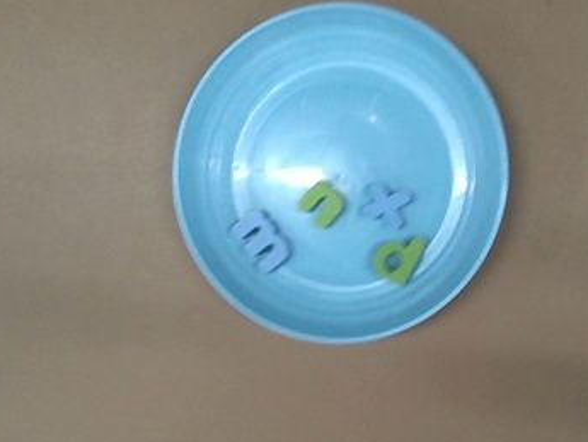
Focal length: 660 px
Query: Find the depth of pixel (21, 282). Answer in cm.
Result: 46.4 centimeters, roughly.
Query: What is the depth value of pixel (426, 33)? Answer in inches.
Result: The camera is 14.9 inches from pixel (426, 33).
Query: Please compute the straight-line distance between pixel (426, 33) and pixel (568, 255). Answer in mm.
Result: Roughly 156 millimeters.
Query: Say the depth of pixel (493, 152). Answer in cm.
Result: It's roughly 37.7 centimeters from the lens.
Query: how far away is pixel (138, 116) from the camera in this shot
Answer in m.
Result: It's 0.443 meters away.
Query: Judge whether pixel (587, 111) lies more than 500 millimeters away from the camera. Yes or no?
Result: no
